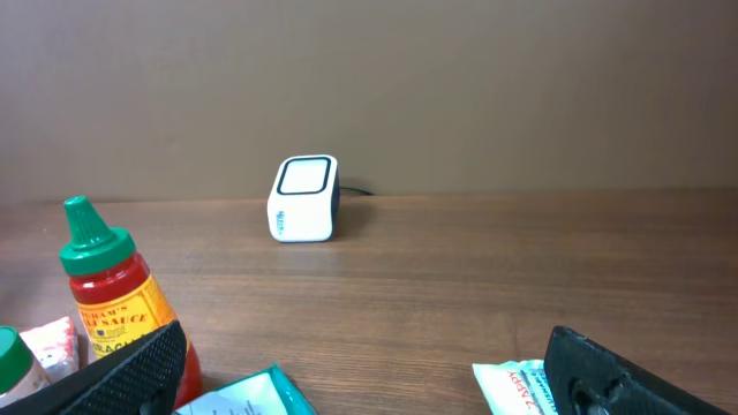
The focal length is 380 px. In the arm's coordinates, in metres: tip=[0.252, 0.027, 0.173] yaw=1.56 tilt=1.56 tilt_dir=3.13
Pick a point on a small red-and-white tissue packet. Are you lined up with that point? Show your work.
Small red-and-white tissue packet: at (50, 339)
Spot straight below the gripper: below the image
Error right in the image ≈ -0.313 m
Error up in the image ≈ 0.189 m
Image right, in the arm's axes = (cos(yaw), sin(yaw)) = (cos(1.56), sin(1.56)) = (0.011, 1.000)
Image up, in the arm's axes = (-sin(yaw), cos(yaw)) = (-1.000, 0.011)
Move = error right × image right + error up × image up = -0.313 × (0.011, 1.000) + 0.189 × (-1.000, 0.011) = (-0.192, -0.311) m
New position = tip + move = (0.252, 0.027) + (-0.192, -0.311) = (0.060, -0.284) m
Length of the move = √((-0.192)² + (-0.311)²) = 0.365 m
Lined up (within 0.02 m)? 0.365 ≥ 0.02, so no
